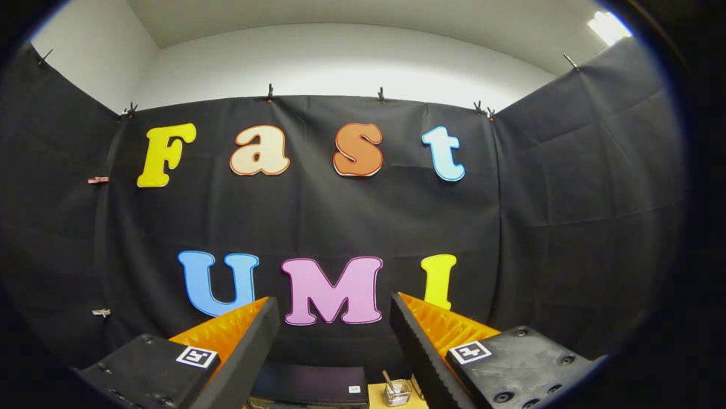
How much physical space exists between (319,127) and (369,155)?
0.750ft

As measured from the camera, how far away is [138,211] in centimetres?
65.1

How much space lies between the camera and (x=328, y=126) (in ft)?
2.828

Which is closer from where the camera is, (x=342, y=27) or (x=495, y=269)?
(x=495, y=269)

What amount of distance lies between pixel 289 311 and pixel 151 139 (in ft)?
3.272

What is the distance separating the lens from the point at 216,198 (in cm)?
73.6

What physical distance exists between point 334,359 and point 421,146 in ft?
3.283

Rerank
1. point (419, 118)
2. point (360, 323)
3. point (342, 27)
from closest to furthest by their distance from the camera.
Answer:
point (360, 323) → point (419, 118) → point (342, 27)

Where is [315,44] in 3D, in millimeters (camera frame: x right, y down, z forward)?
(-257, -1096, 1108)

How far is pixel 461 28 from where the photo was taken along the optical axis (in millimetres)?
1297

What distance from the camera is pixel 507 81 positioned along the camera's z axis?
1.316m

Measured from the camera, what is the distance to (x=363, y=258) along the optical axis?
791 millimetres

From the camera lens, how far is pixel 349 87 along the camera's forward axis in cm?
105.9

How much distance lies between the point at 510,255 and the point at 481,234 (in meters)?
0.185

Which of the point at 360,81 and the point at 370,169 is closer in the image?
the point at 370,169

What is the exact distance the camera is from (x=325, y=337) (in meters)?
0.710

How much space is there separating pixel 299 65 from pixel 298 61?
49 millimetres

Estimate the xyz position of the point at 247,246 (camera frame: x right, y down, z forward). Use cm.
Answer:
(-38.7, 17.1, 73.3)

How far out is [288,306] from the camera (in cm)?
71.5

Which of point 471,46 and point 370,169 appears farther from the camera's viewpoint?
point 471,46

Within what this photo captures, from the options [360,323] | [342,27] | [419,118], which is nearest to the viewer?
[360,323]

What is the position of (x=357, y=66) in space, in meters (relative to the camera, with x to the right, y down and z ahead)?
(-0.007, -0.858, 1.102)

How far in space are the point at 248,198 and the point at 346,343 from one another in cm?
69.3
